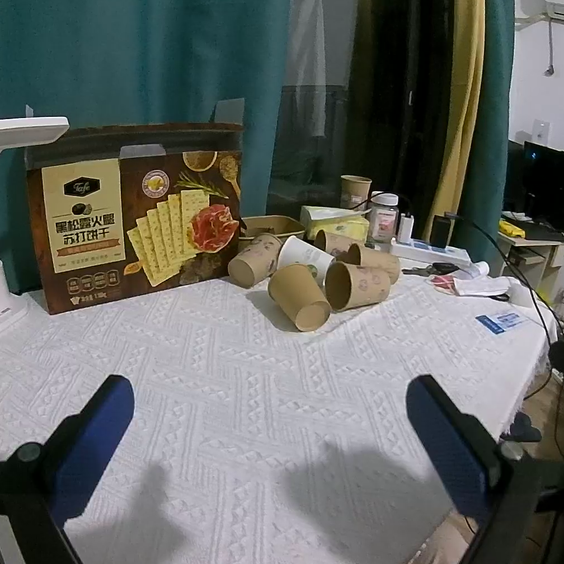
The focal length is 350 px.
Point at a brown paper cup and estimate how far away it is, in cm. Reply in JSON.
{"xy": [295, 291], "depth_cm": 45.5}
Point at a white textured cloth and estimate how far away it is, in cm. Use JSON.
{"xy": [271, 483], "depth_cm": 25.1}
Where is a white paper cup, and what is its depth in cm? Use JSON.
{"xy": [295, 250], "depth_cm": 56.2}
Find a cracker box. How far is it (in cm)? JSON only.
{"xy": [134, 210], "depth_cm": 45.3}
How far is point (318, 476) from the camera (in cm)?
25.9
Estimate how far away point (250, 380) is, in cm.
36.7
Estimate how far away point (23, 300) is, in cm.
43.6
